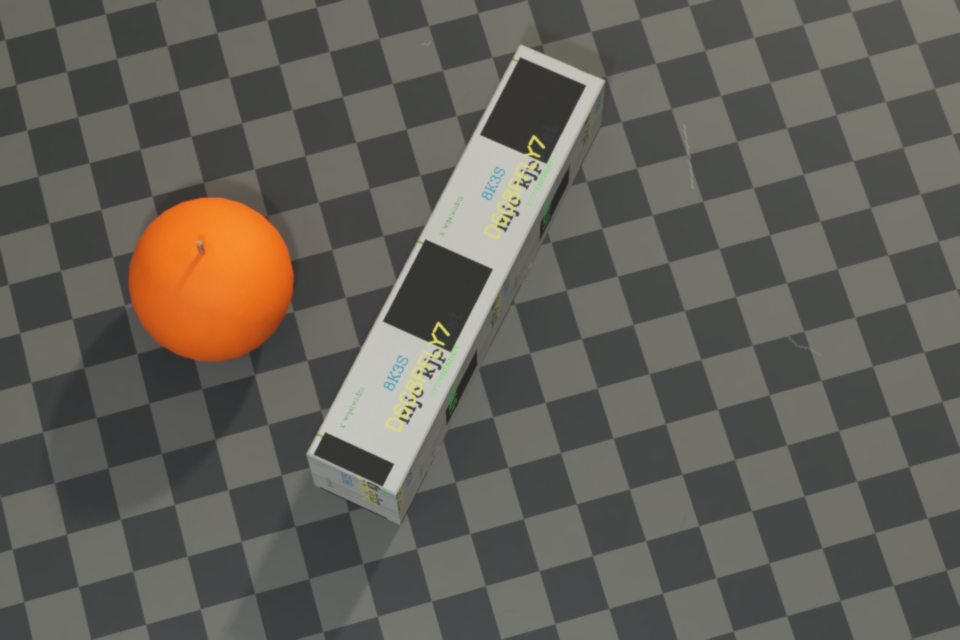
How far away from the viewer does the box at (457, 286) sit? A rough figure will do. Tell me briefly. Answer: It's roughly 89 centimetres from the lens.
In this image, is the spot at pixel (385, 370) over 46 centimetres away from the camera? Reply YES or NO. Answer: YES.
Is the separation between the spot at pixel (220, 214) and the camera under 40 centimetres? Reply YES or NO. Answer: NO.
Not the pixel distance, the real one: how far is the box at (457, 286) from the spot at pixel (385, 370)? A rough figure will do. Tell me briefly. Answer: 4 centimetres
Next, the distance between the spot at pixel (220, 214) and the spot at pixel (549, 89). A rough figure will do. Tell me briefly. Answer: 14 centimetres
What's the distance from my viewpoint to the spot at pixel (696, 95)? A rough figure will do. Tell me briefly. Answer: The depth is 97 centimetres.
